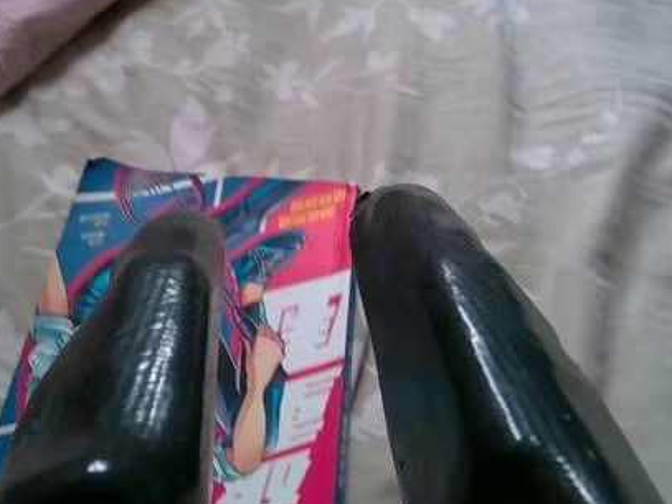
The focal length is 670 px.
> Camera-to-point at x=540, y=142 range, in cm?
The point at x=540, y=142 is at a depth of 38.3cm.
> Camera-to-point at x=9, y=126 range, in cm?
The point at x=9, y=126 is at a depth of 37.2cm.
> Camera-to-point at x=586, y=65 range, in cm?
The point at x=586, y=65 is at a depth of 41.2cm.
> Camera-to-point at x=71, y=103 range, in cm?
The point at x=71, y=103 is at a depth of 38.3cm.
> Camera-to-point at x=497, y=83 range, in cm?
The point at x=497, y=83 is at a depth of 40.4cm.
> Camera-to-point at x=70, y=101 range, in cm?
The point at x=70, y=101 is at a depth of 38.4cm.
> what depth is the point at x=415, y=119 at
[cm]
Measured from the camera, the point at x=415, y=119 is 38.9cm away.
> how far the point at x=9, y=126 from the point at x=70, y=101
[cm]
The point at x=70, y=101 lies at a distance from the point at x=9, y=126 of about 3.9cm.
